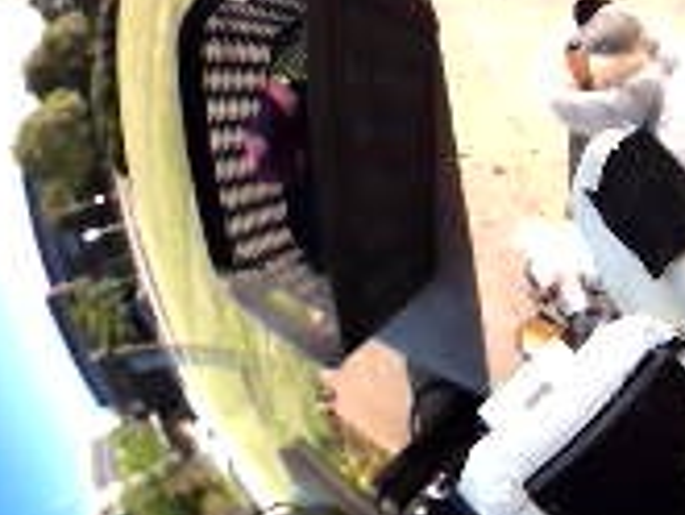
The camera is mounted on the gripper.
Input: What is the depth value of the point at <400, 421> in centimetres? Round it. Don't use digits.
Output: one hundred fifty-five centimetres
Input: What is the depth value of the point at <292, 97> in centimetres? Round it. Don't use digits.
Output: thirty-two centimetres
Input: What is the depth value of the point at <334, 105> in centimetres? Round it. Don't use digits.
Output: eighteen centimetres
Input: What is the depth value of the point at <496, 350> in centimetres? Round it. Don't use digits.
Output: thirty centimetres
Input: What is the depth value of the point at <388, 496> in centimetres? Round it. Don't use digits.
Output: thirty-two centimetres
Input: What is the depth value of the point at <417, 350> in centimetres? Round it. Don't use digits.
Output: forty-one centimetres
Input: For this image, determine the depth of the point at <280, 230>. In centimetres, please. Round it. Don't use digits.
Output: fifty-one centimetres
